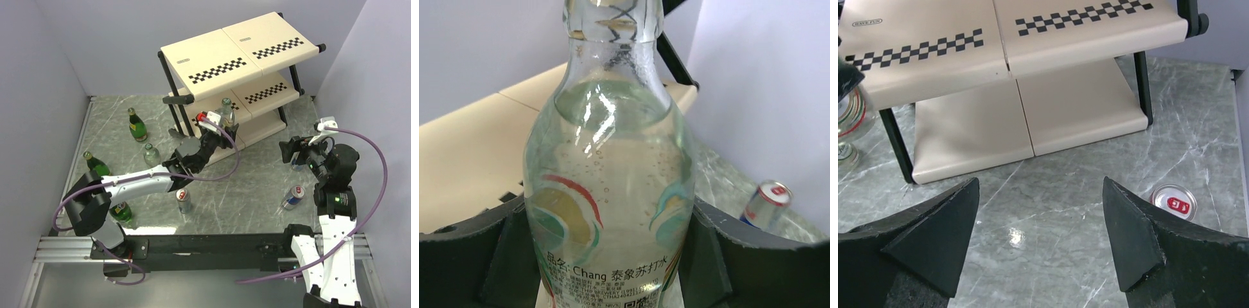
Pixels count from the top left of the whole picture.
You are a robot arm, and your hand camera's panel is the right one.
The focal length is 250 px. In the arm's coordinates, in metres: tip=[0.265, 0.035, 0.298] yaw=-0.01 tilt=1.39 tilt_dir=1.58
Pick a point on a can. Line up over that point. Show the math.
Can: at (1172, 202)
Where the gripper would land: (1063, 254)
Offset right in the image ~ 0.189 m
Offset up in the image ~ 0.083 m
Image right, in the arm's axes = (cos(yaw), sin(yaw)) = (cos(-0.01), sin(-0.01)) = (1.000, -0.010)
Image up, in the arm's axes = (-sin(yaw), cos(yaw)) = (0.010, 1.000)
Move = offset right * image right + offset up * image up = 0.189 * (1.000, -0.010) + 0.083 * (0.010, 1.000) = (0.190, 0.081) m
Target = tip + move = (0.265, 0.035) + (0.190, 0.081) = (0.455, 0.116) m
Distance to move = sqrt(0.190**2 + 0.081**2) = 0.207 m
Lined up before moving (within 0.02 m)? 0.207 >= 0.02, so no
